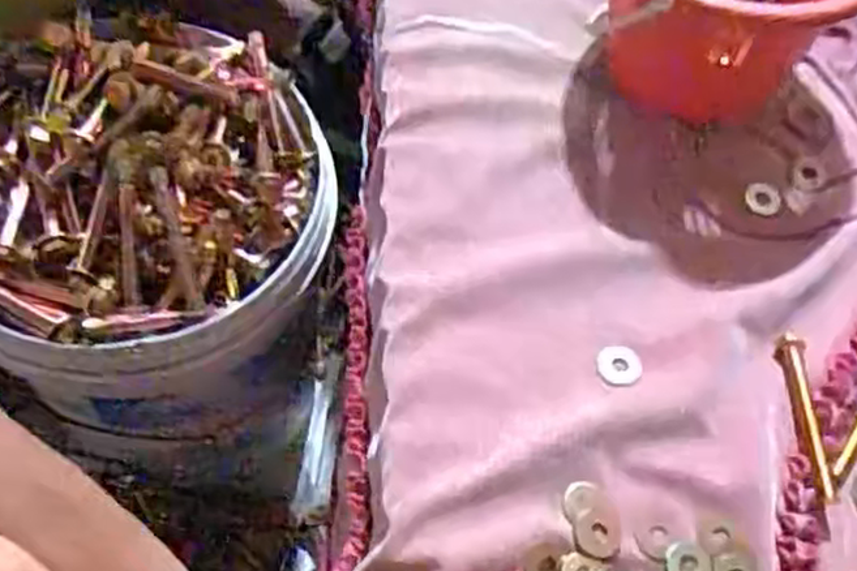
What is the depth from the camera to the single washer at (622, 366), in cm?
52.9
